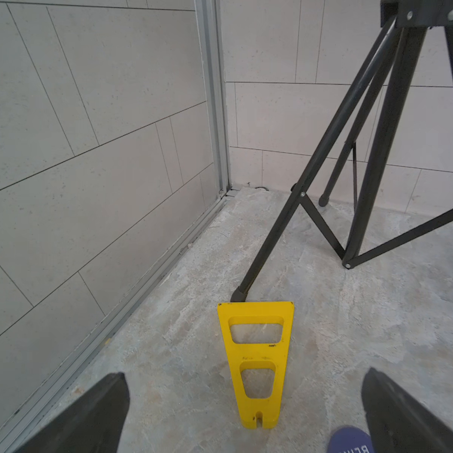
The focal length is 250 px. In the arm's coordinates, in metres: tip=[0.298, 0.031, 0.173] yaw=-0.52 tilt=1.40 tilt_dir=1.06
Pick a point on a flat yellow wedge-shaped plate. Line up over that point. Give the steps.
Flat yellow wedge-shaped plate: at (256, 365)
Going straight down, the gripper lands: below the image
Offset right in the image ≈ 0.004 m
Offset up in the image ≈ 0.091 m
Image right, in the arm's axes = (cos(yaw), sin(yaw)) = (cos(-0.52), sin(-0.52)) = (0.868, -0.497)
Image up, in the arm's axes = (-sin(yaw), cos(yaw)) = (0.497, 0.868)
Move = offset right · image right + offset up · image up = 0.004 · (0.868, -0.497) + 0.091 · (0.497, 0.868) = (0.049, 0.077) m
New position = tip + move = (0.298, 0.031) + (0.049, 0.077) = (0.347, 0.108) m
Length of the move = √(0.049² + 0.077²) = 0.091 m
Lined up before moving (within 0.02 m)? 0.091 ≥ 0.02, so no
